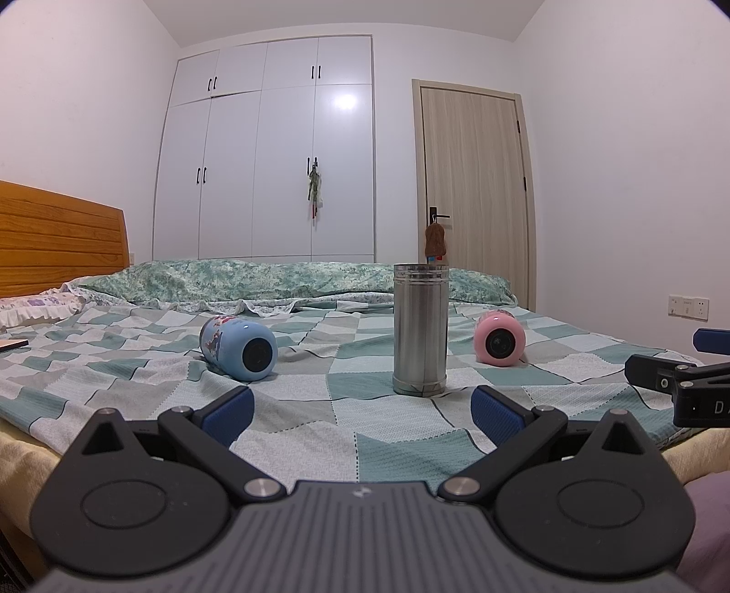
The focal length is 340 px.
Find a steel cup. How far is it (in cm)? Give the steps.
Position in the image: (420, 330)
Edges: (393, 330), (447, 330)
Span in pixels = 447 - 393 = 54 px
Real span ≈ 6.1 cm
Depth = focal length · real span / span in pixels = 340 · 6.1 / 54 = 38.4 cm
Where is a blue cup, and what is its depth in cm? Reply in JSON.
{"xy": [238, 348], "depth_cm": 41.1}
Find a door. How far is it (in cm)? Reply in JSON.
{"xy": [475, 192], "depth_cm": 231.0}
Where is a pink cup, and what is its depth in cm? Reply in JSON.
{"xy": [498, 338], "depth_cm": 47.4}
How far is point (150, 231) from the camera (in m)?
2.228
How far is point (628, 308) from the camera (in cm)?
142.6
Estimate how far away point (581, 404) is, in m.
0.285
